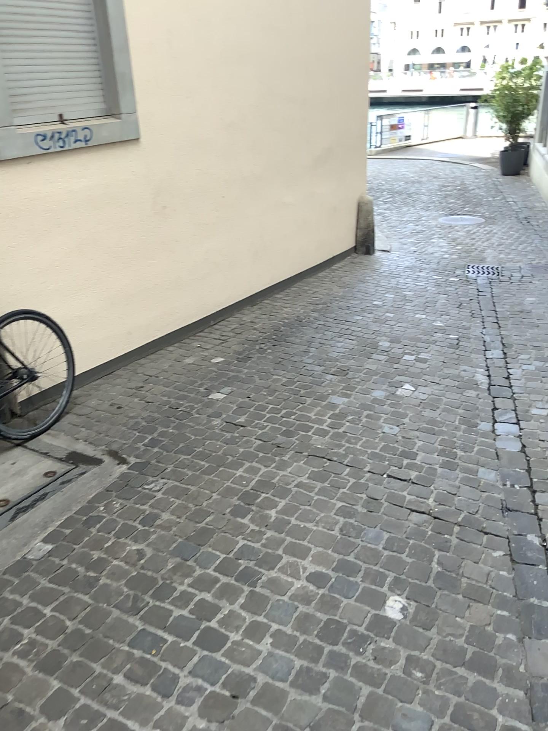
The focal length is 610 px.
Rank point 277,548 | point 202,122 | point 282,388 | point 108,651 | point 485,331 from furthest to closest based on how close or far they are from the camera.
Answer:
point 485,331 > point 202,122 > point 282,388 > point 277,548 > point 108,651

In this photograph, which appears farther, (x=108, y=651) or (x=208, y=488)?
(x=208, y=488)

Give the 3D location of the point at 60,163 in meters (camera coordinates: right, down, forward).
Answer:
(-1.19, -1.09, 3.39)

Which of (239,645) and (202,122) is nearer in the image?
(239,645)

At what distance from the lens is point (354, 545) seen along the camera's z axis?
7.81 ft

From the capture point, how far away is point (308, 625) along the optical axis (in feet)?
6.57

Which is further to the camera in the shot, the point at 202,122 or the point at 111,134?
the point at 202,122

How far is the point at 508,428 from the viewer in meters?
3.34

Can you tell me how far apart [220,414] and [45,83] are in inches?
80.3

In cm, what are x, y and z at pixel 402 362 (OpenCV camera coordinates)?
(90, 4, 421)

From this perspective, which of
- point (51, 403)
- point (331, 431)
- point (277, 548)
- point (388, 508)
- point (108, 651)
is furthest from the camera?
point (51, 403)

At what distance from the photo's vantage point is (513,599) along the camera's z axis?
2119mm

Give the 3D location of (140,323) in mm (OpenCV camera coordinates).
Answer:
(-931, -244, 4254)

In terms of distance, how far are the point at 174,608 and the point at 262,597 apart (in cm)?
31

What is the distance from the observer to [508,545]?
2385 millimetres

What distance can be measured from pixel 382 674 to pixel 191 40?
13.3 feet

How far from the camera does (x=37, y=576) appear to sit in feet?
7.34

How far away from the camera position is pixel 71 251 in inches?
141

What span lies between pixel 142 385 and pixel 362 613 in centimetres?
222

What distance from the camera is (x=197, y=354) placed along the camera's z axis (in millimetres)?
4352

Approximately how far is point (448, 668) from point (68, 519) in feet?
5.22

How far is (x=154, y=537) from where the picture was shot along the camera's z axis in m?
2.44

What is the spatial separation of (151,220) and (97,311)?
77 cm
